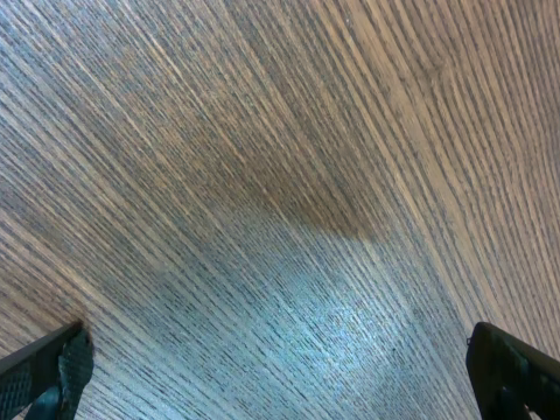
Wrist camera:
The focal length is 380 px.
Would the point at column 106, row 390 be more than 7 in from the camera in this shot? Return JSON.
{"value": false}
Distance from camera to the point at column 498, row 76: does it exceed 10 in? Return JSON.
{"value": false}
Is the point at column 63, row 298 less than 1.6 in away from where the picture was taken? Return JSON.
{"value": false}
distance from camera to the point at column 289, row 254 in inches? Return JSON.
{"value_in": 4.3}
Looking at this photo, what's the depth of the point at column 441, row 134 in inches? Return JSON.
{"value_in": 4.4}
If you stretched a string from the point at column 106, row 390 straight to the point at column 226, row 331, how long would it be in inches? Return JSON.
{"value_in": 1.4}
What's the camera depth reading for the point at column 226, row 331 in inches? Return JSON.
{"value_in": 4.3}
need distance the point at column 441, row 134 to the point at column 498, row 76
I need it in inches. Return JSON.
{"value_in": 0.9}
